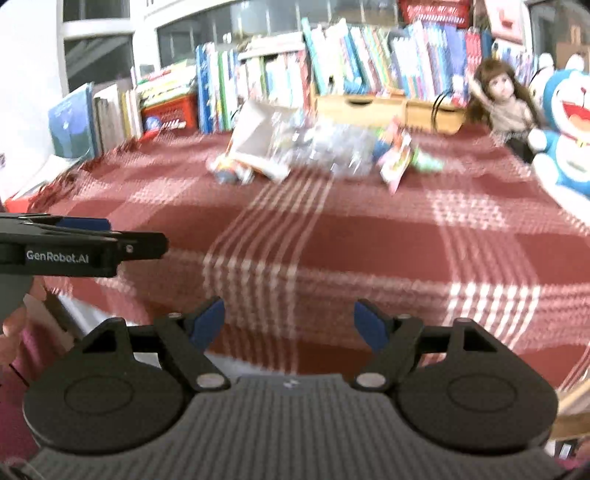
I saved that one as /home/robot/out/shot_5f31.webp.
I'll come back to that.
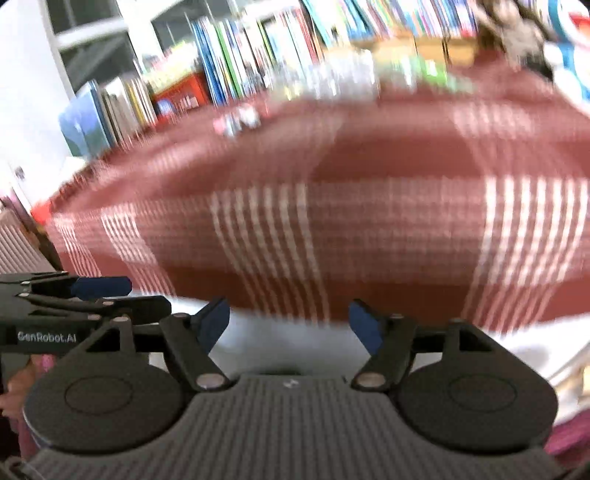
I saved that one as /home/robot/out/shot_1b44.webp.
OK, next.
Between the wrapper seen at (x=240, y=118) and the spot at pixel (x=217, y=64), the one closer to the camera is the wrapper seen at (x=240, y=118).
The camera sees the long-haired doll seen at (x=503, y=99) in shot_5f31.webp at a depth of 431 millimeters.
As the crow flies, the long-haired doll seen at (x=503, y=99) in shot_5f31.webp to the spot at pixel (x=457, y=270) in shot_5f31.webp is 548 millimeters.
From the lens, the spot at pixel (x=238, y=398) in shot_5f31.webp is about 49 millimeters away.
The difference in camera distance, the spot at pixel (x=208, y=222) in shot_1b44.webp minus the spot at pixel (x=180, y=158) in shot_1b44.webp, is -135 millimeters.
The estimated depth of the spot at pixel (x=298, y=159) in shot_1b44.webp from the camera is 234 millimeters.
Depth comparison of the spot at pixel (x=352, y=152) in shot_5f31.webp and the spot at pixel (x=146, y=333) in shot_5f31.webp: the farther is the spot at pixel (x=352, y=152) in shot_5f31.webp.
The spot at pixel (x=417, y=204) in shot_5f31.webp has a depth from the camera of 275 millimeters.
